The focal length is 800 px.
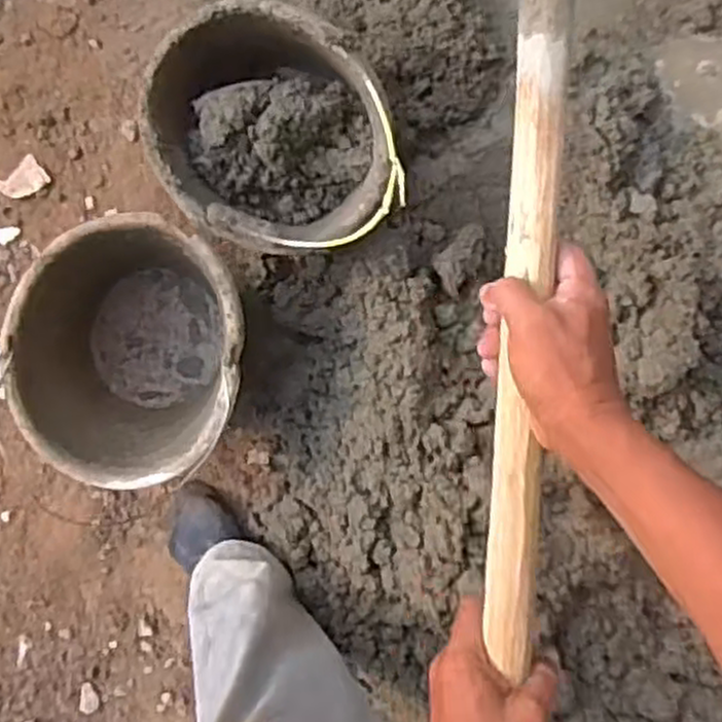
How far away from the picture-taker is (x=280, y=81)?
0.886 m

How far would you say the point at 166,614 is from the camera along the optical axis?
1.108m

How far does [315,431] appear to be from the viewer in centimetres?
100.1

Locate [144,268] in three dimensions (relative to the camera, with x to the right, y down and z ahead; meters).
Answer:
(-0.283, -0.122, 1.028)

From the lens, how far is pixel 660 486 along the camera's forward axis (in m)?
0.421

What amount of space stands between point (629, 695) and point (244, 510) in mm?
494

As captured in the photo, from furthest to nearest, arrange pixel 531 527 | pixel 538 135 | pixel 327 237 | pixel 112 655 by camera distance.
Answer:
pixel 112 655, pixel 327 237, pixel 531 527, pixel 538 135

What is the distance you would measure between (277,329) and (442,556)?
355mm

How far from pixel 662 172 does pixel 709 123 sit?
0.319 ft

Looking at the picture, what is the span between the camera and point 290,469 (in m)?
1.050

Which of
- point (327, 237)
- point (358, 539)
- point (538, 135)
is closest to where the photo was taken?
point (538, 135)

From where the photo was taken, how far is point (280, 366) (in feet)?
3.480

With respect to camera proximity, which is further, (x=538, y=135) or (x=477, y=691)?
(x=477, y=691)

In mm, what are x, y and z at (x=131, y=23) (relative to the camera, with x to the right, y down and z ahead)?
(-308, -452, 1017)

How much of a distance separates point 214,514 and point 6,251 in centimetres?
44.8

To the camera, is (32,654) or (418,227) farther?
(32,654)

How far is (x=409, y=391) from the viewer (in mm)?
915

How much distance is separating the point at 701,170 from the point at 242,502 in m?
0.707

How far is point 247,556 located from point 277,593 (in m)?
0.060

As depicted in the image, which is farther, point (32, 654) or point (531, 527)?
point (32, 654)

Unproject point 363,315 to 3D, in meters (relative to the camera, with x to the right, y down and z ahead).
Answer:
(0.002, -0.056, 0.940)

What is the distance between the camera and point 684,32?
0.955 m

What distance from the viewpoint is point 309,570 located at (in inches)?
40.35
